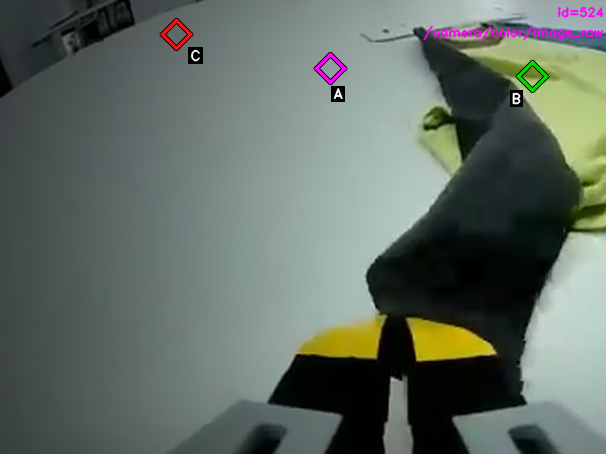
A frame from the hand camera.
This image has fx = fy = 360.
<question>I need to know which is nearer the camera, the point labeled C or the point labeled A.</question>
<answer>point labeled A</answer>
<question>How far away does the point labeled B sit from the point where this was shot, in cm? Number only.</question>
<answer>29.8</answer>
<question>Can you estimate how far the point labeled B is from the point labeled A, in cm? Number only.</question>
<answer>23.1</answer>
